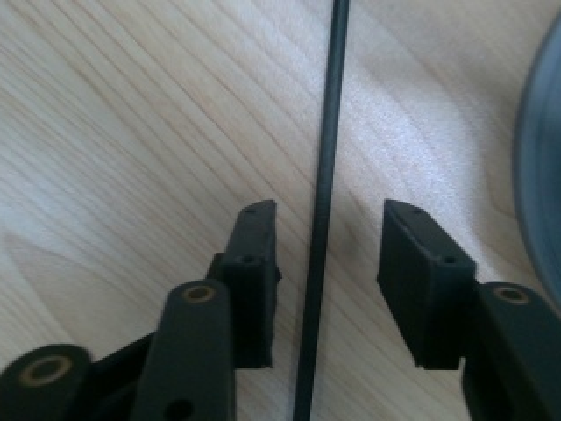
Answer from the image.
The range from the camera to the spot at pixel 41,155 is 0.124 m.
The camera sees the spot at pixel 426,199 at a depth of 0.121 m.
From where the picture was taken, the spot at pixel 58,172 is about 0.124 m away.
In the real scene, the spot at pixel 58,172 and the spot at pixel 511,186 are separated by 0.146 m, point to point.
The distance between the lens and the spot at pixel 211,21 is 0.118 m.
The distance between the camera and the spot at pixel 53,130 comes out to 0.123 m.
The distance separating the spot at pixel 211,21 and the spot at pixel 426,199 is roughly 0.088 m.
